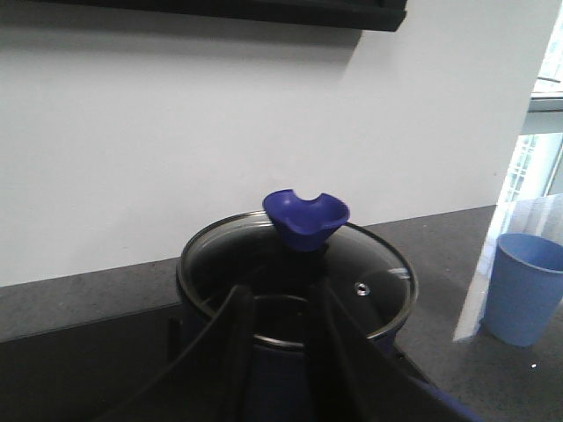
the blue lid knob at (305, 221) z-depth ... 30.6 centimetres.
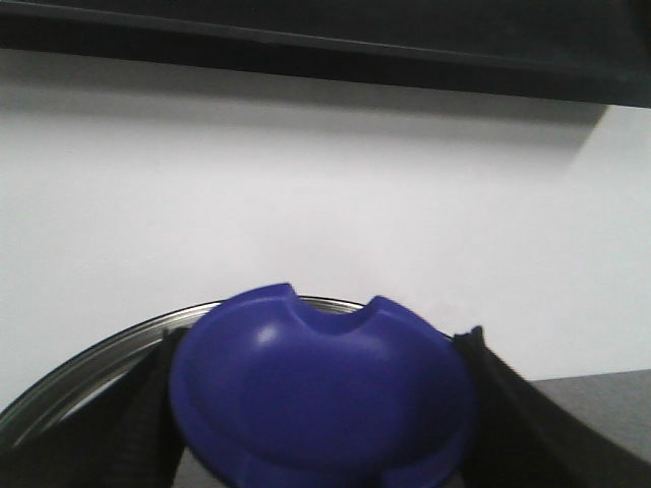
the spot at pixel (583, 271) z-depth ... 49.5 centimetres.
